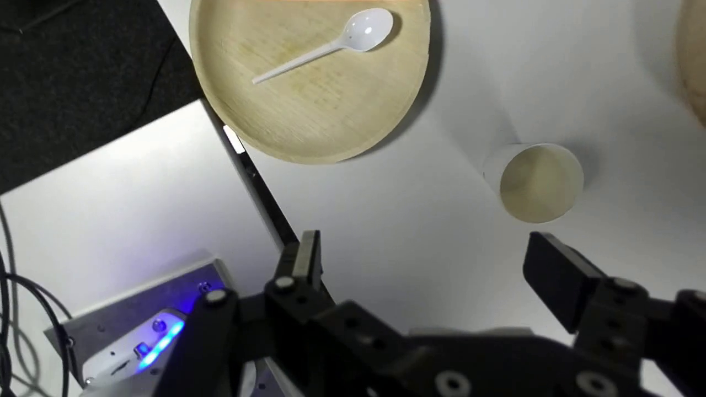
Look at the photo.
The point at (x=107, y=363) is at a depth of 481mm.
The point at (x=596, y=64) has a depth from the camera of 407mm.
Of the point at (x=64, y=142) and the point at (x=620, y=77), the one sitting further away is the point at (x=64, y=142).
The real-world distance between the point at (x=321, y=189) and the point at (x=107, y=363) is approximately 354mm.
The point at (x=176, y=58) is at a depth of 1156mm.
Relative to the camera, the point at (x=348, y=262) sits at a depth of 477mm.
